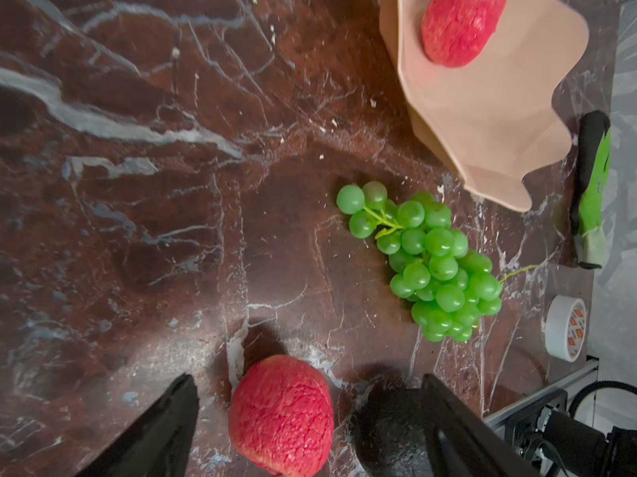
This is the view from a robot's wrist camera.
> Depth to the tape roll located at x=566, y=328, please.
A) 21.4 cm
B) 41.1 cm
C) 79.0 cm
D) 11.1 cm
B)
> Point x=393, y=314 or point x=53, y=427, which one's closer?
A) point x=53, y=427
B) point x=393, y=314
A)
> Judging by depth only, is point x=246, y=18 nearer to the viewer than point x=141, y=20?
A) No
B) Yes
A)
> From where this photo was taken, how far away is point x=172, y=235?
A) 25.0 cm
B) 45.2 cm
C) 81.8 cm
D) 13.8 cm
D)
> Is point x=378, y=134 further away from the camera than point x=204, y=26?
A) No
B) Yes
B)
